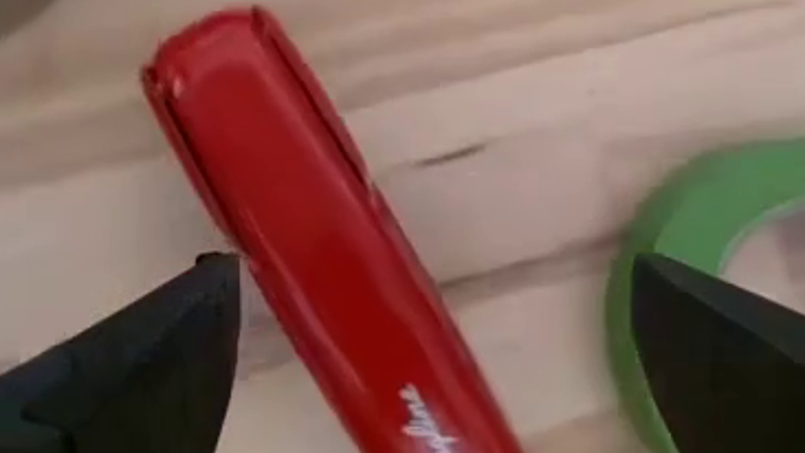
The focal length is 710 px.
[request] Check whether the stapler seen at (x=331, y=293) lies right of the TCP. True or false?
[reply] false
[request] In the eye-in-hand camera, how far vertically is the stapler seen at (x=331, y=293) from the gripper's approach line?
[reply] down 2.9cm
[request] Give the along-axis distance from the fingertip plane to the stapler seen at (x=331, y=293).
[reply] approx. 4.9cm
